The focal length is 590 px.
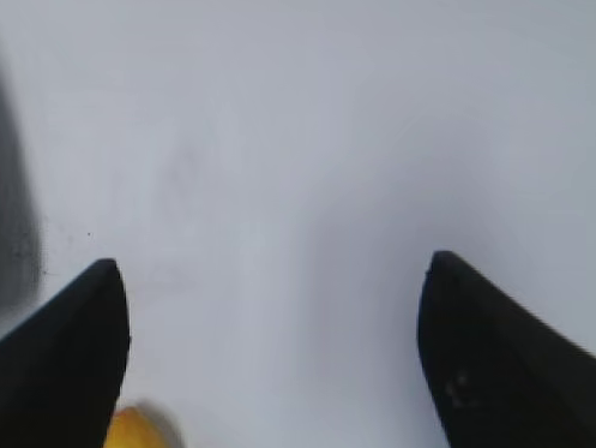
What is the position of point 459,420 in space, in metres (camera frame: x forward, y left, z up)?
(0.105, -0.028, -0.034)

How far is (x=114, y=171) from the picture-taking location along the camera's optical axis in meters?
0.357

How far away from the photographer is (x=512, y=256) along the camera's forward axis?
1.271 ft

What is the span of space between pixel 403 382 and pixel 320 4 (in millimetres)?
246

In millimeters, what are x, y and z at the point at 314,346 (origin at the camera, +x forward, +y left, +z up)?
(382, -11, -78)

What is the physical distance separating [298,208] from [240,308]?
72mm

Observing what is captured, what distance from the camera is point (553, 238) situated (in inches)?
15.31

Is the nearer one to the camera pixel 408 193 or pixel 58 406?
pixel 58 406

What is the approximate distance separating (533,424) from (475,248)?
1.046 feet

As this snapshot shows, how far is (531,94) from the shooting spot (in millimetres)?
377

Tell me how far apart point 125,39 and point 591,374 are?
33.1cm

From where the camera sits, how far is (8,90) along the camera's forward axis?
345 mm

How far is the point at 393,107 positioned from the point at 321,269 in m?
0.112

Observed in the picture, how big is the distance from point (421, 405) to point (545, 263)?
12.1 centimetres

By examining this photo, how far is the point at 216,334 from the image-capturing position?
37.5 centimetres

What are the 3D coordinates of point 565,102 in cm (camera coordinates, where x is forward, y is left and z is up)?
(38.0, -17.1, 7.8)

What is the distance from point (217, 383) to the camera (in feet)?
1.243

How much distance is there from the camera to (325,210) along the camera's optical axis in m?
0.372

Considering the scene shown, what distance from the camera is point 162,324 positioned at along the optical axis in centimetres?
37.1

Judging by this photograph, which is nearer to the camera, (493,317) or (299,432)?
(493,317)

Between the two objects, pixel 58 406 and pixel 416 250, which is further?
pixel 416 250
